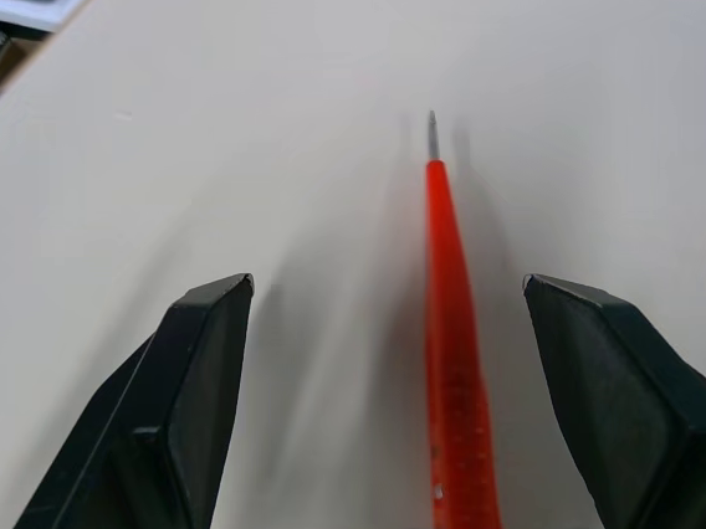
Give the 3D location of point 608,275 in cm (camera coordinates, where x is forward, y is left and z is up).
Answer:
(12.6, -6.6, -0.3)

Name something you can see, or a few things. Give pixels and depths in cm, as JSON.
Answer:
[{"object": "tester", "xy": [455, 376], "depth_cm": 9.9}]

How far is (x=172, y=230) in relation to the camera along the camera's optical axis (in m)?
0.126

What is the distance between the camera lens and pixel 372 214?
0.430ft

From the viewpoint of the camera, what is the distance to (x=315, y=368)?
4.41 inches

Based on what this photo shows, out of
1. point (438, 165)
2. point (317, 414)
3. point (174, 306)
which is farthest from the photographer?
point (438, 165)

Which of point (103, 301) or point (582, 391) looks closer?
point (582, 391)

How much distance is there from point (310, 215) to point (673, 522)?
9.8cm

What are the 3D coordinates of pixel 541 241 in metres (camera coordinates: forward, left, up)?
(0.129, -0.050, 0.006)

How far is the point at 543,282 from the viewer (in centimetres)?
10.1

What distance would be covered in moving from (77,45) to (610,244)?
0.174m

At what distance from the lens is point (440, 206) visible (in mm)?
126

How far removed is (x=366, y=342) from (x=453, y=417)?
0.095ft

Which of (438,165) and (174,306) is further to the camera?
(438,165)

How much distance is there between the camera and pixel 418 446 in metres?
0.105

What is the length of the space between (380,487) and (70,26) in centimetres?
17.2

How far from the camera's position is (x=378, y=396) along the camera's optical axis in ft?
0.361

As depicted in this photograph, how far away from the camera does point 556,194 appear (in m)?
0.136
